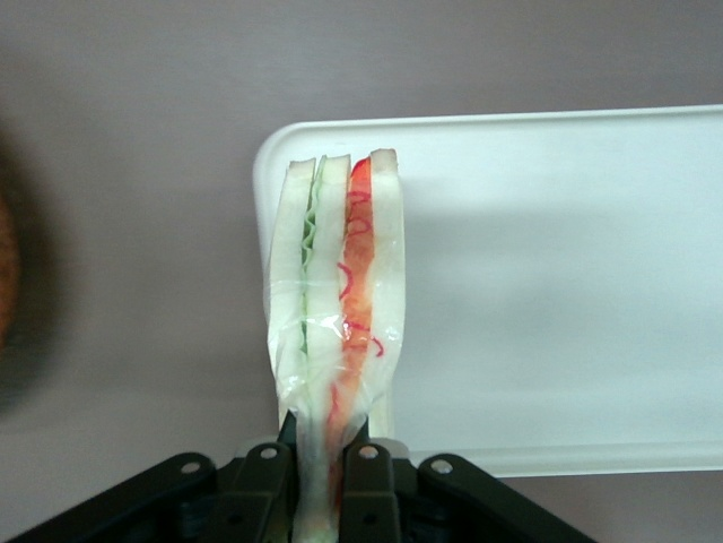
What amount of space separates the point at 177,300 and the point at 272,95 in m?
0.154

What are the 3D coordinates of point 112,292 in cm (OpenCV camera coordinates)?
(-17.8, 1.1, 30.8)

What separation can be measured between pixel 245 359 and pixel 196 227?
101 millimetres

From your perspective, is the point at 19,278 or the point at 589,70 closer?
the point at 589,70

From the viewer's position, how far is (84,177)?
0.936 ft

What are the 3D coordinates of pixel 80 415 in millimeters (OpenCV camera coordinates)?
(-219, 107, 337)

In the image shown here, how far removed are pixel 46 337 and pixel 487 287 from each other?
0.319 metres

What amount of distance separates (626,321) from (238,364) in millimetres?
283

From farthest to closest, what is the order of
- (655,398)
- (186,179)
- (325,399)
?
(655,398) > (186,179) > (325,399)

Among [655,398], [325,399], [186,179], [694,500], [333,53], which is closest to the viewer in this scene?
[325,399]

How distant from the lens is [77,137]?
279mm

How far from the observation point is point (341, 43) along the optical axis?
26.3cm

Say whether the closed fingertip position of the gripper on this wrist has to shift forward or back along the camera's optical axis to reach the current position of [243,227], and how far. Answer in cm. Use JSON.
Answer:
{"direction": "forward", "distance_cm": 13.2}

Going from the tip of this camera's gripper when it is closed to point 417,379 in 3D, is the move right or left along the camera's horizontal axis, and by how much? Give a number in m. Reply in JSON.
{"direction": "right", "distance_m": 0.051}

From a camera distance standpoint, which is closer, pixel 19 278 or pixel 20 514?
pixel 19 278

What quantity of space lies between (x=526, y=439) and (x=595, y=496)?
3.31 inches

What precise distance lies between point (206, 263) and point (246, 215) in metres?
0.045

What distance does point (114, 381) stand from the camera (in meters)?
0.328

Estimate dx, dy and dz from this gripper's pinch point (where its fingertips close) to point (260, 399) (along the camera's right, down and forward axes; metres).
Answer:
(-0.067, 0.041, 0.169)

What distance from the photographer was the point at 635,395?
0.330m

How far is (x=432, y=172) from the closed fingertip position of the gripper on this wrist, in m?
0.178

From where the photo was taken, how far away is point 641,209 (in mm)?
289

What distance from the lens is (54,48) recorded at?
26.5 cm

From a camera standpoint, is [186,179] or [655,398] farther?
[655,398]

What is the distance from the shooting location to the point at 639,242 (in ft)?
0.970

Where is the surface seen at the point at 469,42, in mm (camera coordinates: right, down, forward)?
(63, -142, 263)

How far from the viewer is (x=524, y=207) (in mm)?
288
